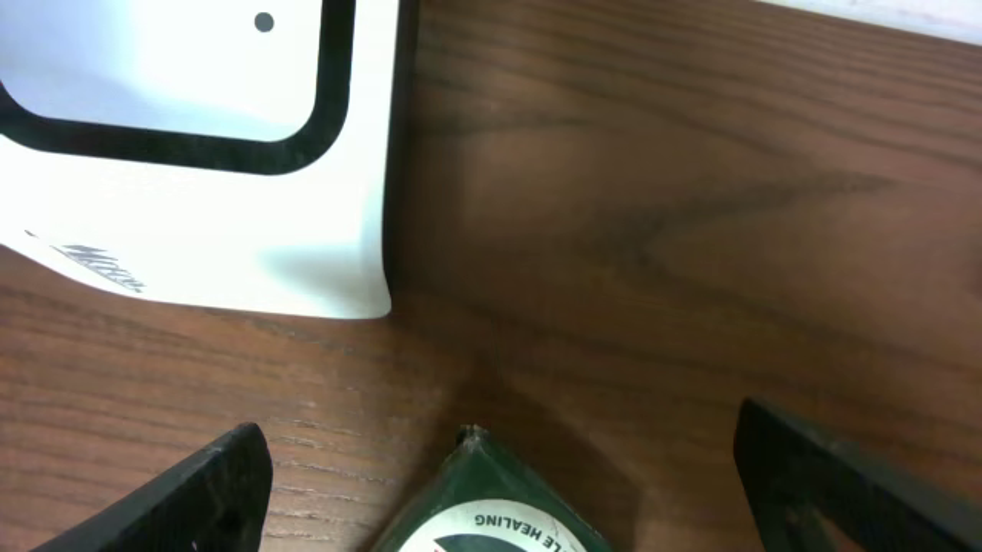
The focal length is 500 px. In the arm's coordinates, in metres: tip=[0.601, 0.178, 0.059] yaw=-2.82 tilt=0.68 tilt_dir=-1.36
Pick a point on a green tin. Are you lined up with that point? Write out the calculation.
Green tin: pixel (491, 526)
Going straight down, the gripper lands at: (474, 441)
Error right in the picture ~ 0.005 m
Error up in the picture ~ -0.021 m
Picture right, in the arm's axes = (cos(yaw), sin(yaw)) = (cos(-2.82), sin(-2.82)) = (-0.949, -0.316)
Picture up, in the arm's axes = (-sin(yaw), cos(yaw)) = (0.316, -0.949)
Move = error right * picture right + error up * picture up = 0.005 * (-0.949, -0.316) + (-0.021) * (0.316, -0.949) = (-0.011, 0.018) m
New position = tip + move = (0.601, 0.178) + (-0.011, 0.018) = (0.590, 0.196) m
Distance to move = sqrt((-0.011)**2 + 0.018**2) = 0.021 m
Lined up (within 0.02 m)? 0.021 >= 0.02, so no
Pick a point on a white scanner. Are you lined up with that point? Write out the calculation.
White scanner: pixel (183, 138)
Going straight down, the gripper lands at: (474, 441)
Error right in the picture ~ -0.059 m
Error up in the picture ~ 0.059 m
Picture right, in the arm's axes = (cos(yaw), sin(yaw)) = (cos(-2.82), sin(-2.82)) = (-0.949, -0.316)
Picture up, in the arm's axes = (-sin(yaw), cos(yaw)) = (0.316, -0.949)
Move = error right * picture right + error up * picture up = -0.059 * (-0.949, -0.316) + 0.059 * (0.316, -0.949) = (0.075, -0.037) m
New position = tip + move = (0.601, 0.178) + (0.075, -0.037) = (0.676, 0.141) m
Distance to move = sqrt(0.075**2 + (-0.037)**2) = 0.084 m
Lined up (within 0.02 m)? 0.084 >= 0.02, so no
